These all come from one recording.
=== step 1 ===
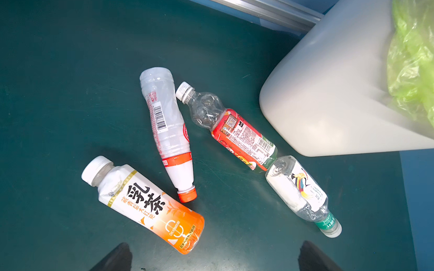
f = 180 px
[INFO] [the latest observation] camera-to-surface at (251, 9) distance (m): 0.35
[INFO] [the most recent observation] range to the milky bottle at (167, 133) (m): 0.27
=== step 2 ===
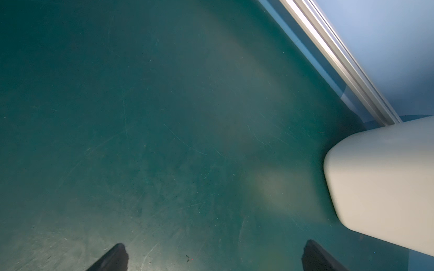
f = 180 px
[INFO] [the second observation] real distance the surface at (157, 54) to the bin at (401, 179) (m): 0.44
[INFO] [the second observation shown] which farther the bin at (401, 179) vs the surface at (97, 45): bin at (401, 179)
